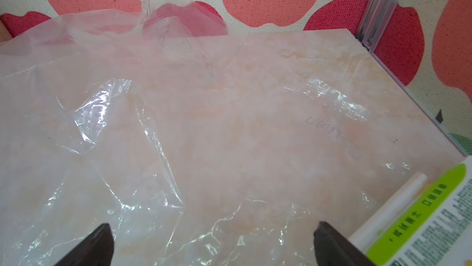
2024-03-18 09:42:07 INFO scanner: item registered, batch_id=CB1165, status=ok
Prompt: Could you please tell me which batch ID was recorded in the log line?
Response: CB1165

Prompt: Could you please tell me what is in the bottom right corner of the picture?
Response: It is a white and lime-green package with small printed text on it.

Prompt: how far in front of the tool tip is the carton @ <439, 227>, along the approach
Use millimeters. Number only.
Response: 23

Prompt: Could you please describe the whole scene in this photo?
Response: A pale pinkish surface is covered with shiny, wrinkled clear film, and a patterned cloth with red rounded shapes on a cream background shows along the top. A white and lime-green printed package sits at the lower right beside a white rod-like item. Two dark, blurry gripper tips poke in at the bottom edge.

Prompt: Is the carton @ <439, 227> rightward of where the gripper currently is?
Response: yes

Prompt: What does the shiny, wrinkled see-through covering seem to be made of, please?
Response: Thin clear plastic.

